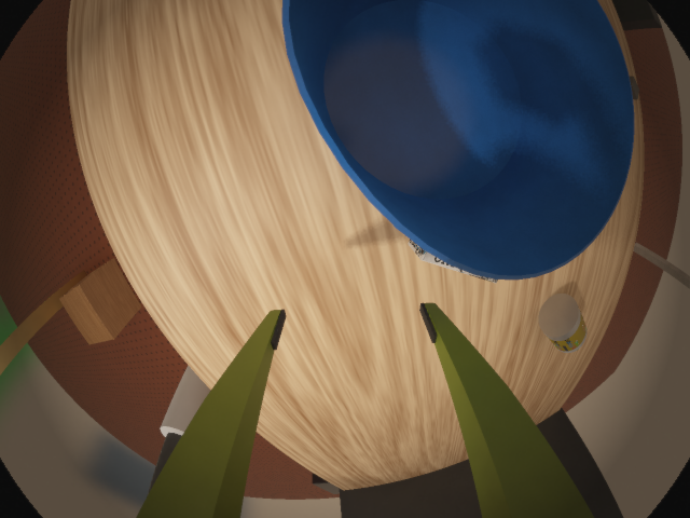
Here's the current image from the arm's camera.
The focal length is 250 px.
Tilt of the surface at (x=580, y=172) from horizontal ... 86 deg
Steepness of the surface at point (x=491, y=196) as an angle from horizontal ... 81 deg
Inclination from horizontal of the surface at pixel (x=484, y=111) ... 0 deg
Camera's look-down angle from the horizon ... 65 deg
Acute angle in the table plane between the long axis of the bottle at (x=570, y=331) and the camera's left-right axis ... 35 deg
